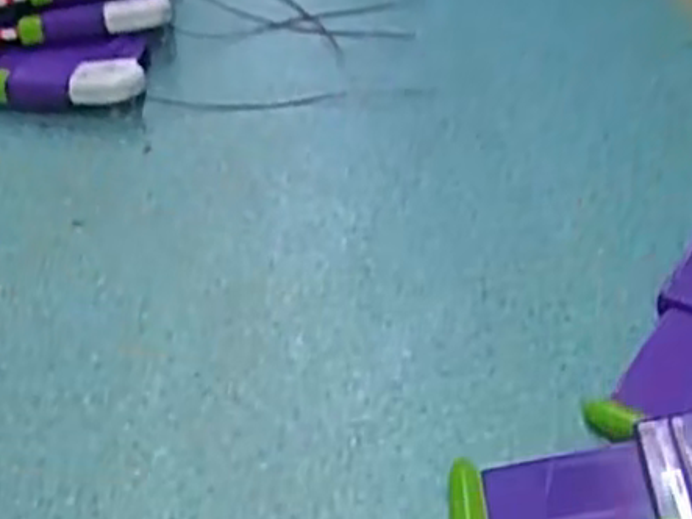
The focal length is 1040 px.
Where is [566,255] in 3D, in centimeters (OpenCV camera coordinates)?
(7.9, -0.1, 37.4)

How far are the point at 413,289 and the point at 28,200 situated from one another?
162 mm

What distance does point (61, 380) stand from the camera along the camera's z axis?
34.3cm

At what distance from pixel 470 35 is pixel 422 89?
4.8cm

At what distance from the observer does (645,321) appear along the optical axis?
346 millimetres

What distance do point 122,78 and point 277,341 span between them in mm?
152

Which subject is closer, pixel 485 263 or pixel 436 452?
pixel 436 452

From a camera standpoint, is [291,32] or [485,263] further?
[291,32]

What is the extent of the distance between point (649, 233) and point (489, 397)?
0.100 metres

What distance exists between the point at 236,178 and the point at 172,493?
0.474 feet

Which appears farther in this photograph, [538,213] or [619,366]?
[538,213]

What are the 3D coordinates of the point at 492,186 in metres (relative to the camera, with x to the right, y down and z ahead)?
(0.056, -0.028, 0.401)

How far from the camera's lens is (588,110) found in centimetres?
43.6

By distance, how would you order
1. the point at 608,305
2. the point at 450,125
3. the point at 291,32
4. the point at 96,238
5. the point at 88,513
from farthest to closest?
1. the point at 291,32
2. the point at 450,125
3. the point at 96,238
4. the point at 608,305
5. the point at 88,513

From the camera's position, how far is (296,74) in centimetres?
46.0

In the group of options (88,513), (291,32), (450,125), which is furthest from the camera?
(291,32)

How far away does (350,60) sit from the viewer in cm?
46.9

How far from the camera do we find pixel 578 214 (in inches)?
15.29

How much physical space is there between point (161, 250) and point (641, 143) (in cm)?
19.6

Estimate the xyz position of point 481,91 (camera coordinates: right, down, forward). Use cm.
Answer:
(5.8, -7.2, 44.7)

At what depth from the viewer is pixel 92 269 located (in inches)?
14.87

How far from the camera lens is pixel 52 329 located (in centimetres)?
36.0

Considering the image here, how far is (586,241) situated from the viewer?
380 mm
